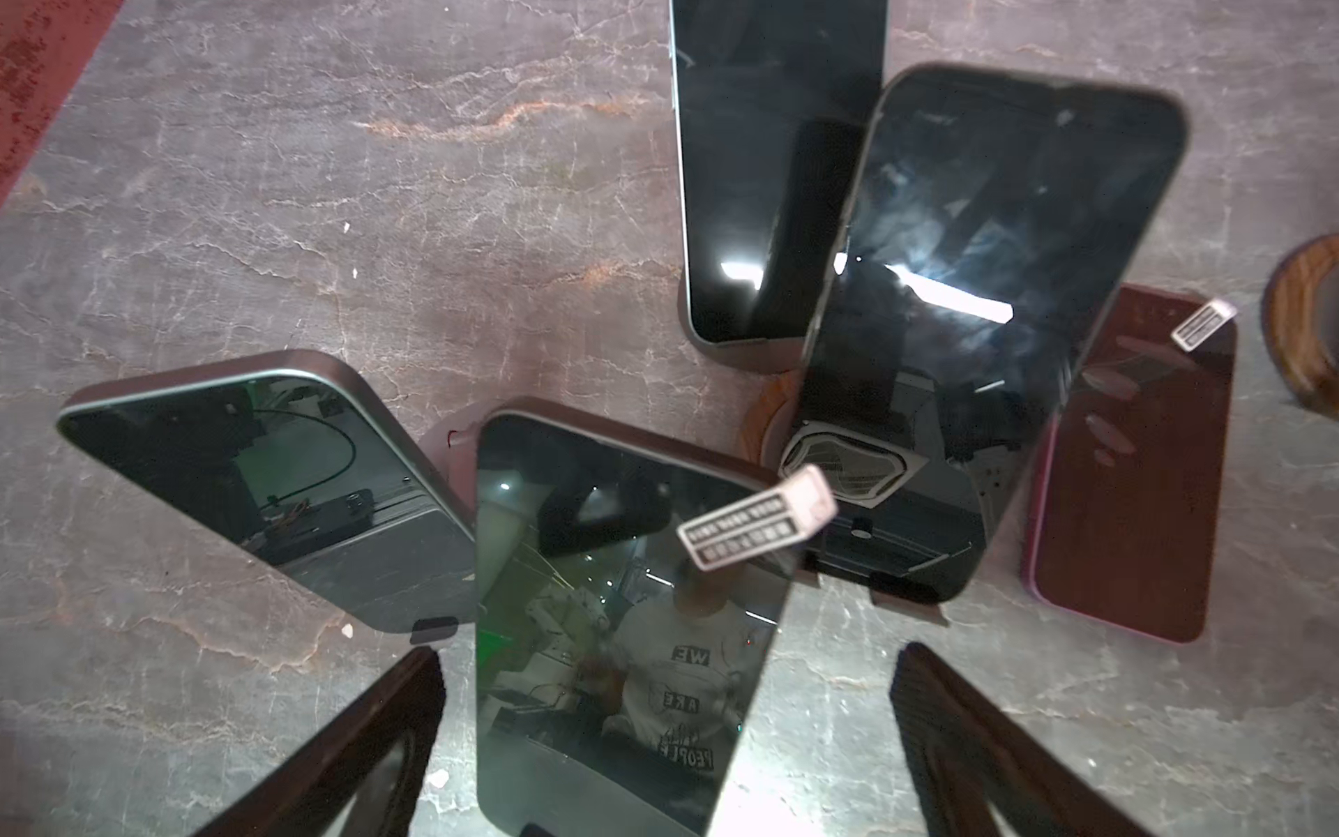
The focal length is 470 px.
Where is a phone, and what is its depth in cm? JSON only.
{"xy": [1015, 172], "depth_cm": 11.8}
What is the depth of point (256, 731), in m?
0.230
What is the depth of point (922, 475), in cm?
15.0
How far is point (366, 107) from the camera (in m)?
0.294
